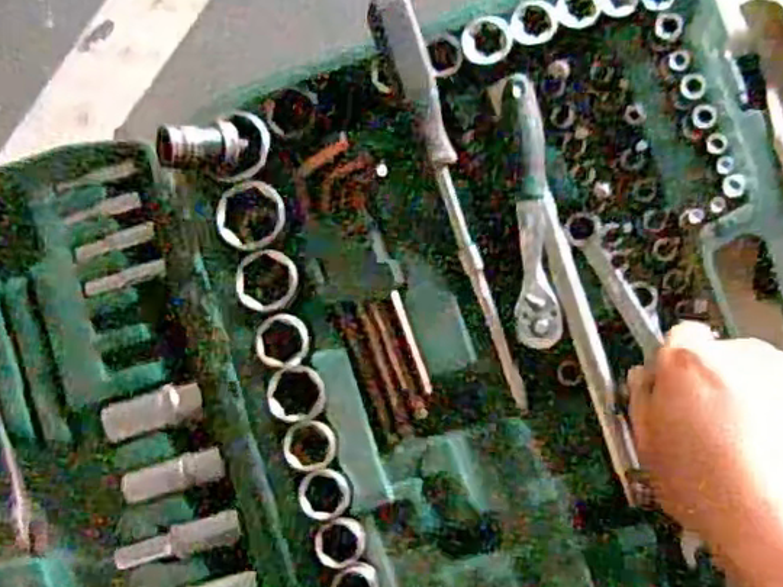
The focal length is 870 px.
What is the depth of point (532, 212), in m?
0.47
